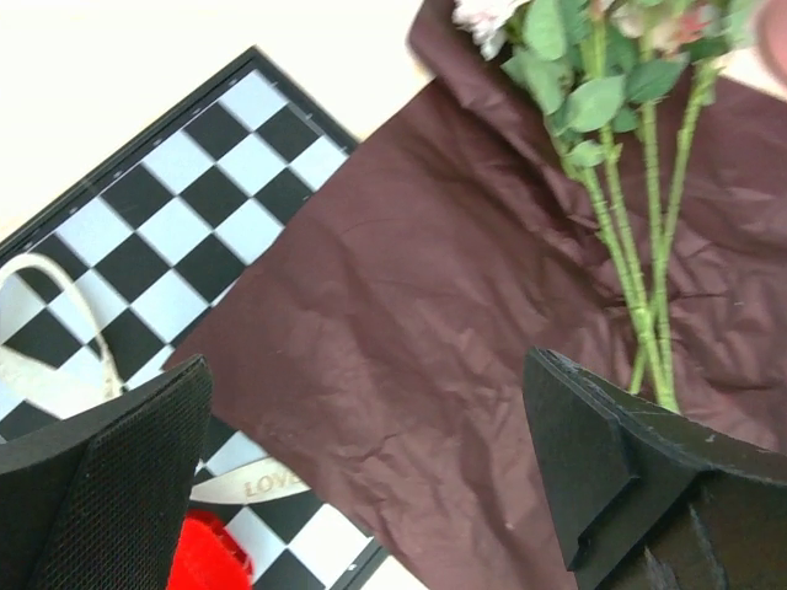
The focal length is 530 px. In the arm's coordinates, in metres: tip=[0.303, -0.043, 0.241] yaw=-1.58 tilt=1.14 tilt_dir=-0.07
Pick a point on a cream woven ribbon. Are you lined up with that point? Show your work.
Cream woven ribbon: pixel (262, 482)
Going straight down, the gripper lands at: (332, 407)
Error right in the picture ≈ -0.041 m
Error up in the picture ≈ -0.045 m
Picture right, in the arm's axes = (cos(yaw), sin(yaw)) = (cos(-1.58), sin(-1.58)) = (-0.009, -1.000)
Picture up, in the arm's axes = (-sin(yaw), cos(yaw)) = (1.000, -0.009)
Move = error right · picture right + error up · picture up = -0.041 · (-0.009, -1.000) + (-0.045) · (1.000, -0.009) = (-0.045, 0.041) m
New position = tip + move = (0.303, -0.043) + (-0.045, 0.041) = (0.258, -0.002) m
Distance to move = √((-0.045)² + 0.041²) = 0.061 m
Lined up (within 0.02 m)? 0.061 ≥ 0.02, so no
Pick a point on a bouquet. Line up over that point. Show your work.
Bouquet: pixel (601, 54)
Going straight down, the gripper lands at: (332, 407)
Error right in the picture ≈ 0.203 m
Error up in the picture ≈ 0.270 m
Picture right, in the arm's axes = (cos(yaw), sin(yaw)) = (cos(-1.58), sin(-1.58)) = (-0.009, -1.000)
Picture up, in the arm's axes = (-sin(yaw), cos(yaw)) = (1.000, -0.009)
Move = error right · picture right + error up · picture up = 0.203 · (-0.009, -1.000) + 0.270 · (1.000, -0.009) = (0.268, -0.205) m
New position = tip + move = (0.303, -0.043) + (0.268, -0.205) = (0.571, -0.248) m
Distance to move = √(0.268² + (-0.205)²) = 0.337 m
Lined up before the move (within 0.02 m)? 0.337 ≥ 0.02, so no
